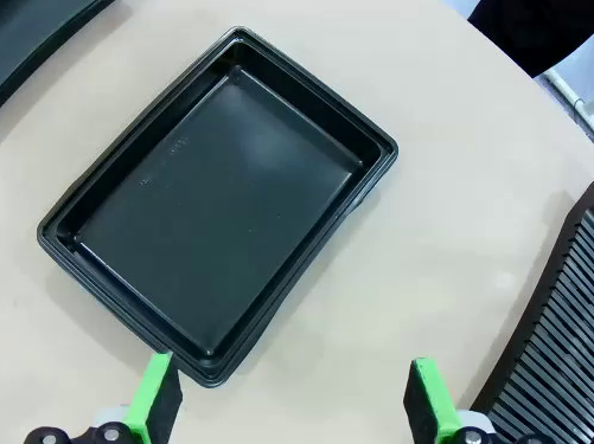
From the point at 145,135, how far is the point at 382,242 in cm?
16.9

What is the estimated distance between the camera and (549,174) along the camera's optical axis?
327mm

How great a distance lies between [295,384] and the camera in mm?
254

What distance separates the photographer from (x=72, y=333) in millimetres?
235

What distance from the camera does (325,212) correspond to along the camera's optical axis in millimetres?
277

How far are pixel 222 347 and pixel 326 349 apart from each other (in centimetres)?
6.7

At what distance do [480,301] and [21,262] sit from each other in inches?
12.65

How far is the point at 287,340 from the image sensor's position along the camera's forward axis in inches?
10.19

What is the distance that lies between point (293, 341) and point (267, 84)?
17.5 cm

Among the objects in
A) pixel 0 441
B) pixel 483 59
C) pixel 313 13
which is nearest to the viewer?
pixel 0 441

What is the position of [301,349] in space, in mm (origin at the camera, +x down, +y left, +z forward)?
(80, -3, 259)

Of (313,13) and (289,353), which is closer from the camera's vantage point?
(289,353)

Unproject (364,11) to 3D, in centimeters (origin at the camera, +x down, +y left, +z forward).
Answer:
(-17.9, -5.7, 32.6)

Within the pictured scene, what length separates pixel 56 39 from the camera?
0.843 ft

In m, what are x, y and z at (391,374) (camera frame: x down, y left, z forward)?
(0.101, -0.064, 0.266)

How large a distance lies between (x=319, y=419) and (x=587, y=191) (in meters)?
0.293

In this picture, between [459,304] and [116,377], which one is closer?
[116,377]

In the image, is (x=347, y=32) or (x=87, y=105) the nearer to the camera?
(x=87, y=105)

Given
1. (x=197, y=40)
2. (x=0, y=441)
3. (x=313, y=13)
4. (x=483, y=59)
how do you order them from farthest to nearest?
(x=483, y=59) → (x=313, y=13) → (x=197, y=40) → (x=0, y=441)

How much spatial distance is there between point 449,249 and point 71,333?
0.263m

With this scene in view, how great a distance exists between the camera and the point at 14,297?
0.760 ft

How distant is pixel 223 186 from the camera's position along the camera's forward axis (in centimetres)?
27.1

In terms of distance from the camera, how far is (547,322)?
27.1cm
